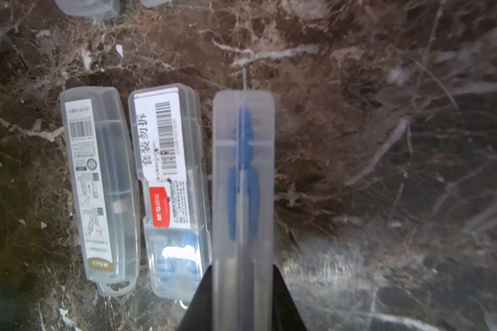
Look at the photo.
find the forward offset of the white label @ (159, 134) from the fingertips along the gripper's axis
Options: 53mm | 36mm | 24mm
53mm
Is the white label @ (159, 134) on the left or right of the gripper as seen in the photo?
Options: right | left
left
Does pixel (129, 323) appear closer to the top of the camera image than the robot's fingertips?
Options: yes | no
no
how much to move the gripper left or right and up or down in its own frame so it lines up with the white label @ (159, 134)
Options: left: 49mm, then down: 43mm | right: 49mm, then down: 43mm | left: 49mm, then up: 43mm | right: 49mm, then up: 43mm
left: 49mm, then up: 43mm
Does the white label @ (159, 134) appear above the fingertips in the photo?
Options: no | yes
yes
